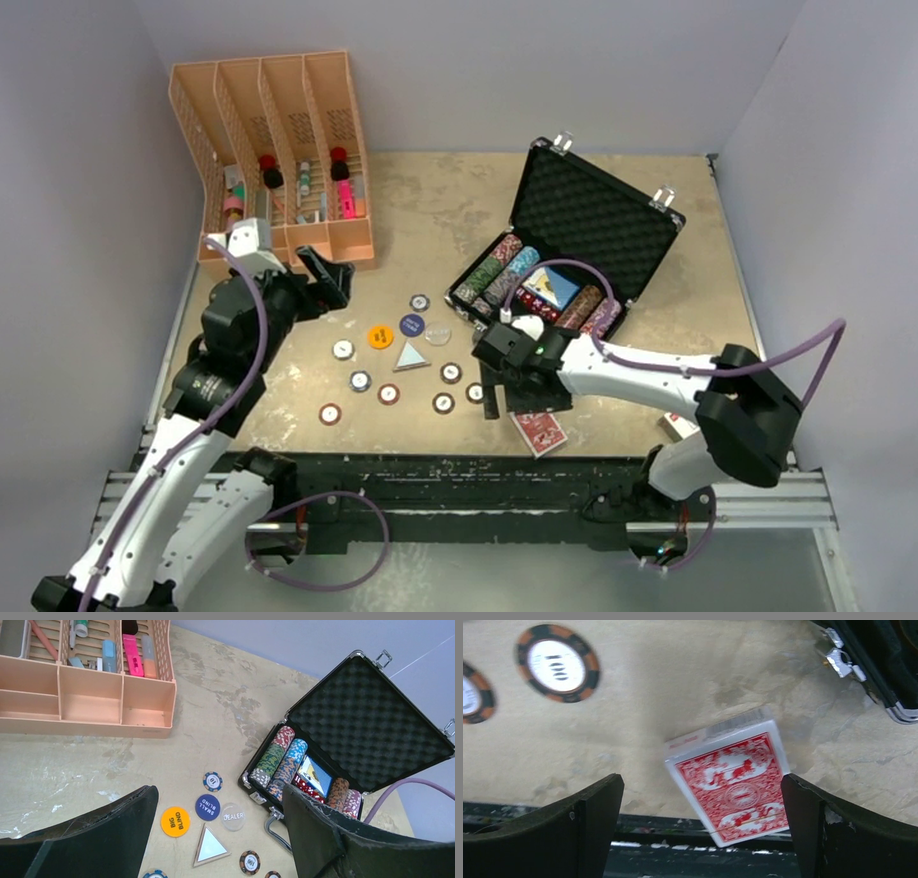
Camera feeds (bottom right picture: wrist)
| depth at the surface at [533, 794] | 7.8in. |
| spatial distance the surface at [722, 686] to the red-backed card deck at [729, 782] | 2.2in. |
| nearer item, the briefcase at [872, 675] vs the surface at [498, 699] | The briefcase at [872, 675]. |
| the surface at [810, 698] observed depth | 5.8in. |
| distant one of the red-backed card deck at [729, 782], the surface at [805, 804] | The red-backed card deck at [729, 782]. |
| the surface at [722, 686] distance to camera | 5.7in. |
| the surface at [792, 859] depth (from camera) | 9.1in. |
